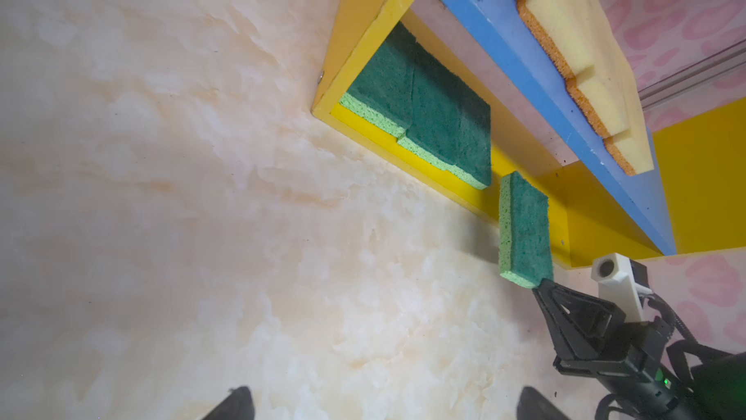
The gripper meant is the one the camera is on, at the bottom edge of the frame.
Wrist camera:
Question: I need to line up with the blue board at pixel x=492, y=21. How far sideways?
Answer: 6.6 centimeters right

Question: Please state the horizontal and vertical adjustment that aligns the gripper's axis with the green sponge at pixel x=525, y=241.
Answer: 15.7 centimeters right, 4.2 centimeters down

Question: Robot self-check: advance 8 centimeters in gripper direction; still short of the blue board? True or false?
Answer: true

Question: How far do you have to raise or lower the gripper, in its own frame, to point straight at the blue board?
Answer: 12.5 centimeters up

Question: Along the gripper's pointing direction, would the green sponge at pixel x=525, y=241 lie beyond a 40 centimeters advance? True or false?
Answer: false

